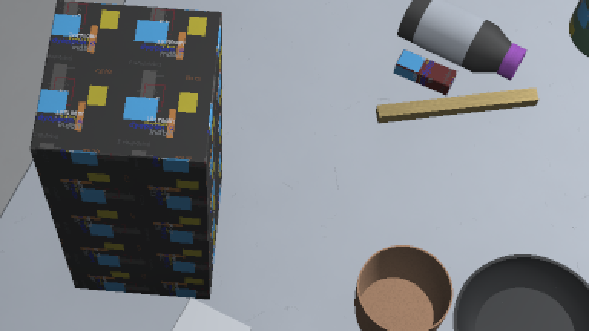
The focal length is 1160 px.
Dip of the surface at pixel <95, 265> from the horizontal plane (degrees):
90°
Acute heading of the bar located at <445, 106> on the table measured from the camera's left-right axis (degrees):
9°
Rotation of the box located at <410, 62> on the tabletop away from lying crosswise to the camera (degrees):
26°
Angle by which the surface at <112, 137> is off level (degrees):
0°
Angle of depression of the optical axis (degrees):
63°
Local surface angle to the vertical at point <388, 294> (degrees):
90°
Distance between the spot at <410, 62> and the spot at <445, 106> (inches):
2 in
